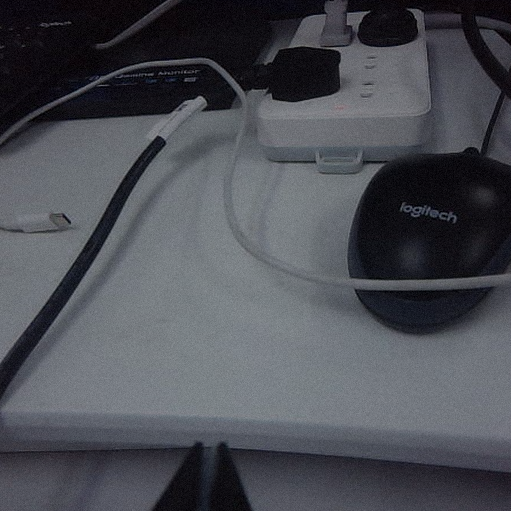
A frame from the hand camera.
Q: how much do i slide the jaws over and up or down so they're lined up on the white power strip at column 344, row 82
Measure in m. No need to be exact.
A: right: 0.05 m, then up: 0.01 m
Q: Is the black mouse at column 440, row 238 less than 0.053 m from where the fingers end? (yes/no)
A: no
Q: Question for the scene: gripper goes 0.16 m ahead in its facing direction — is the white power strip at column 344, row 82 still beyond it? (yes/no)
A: yes
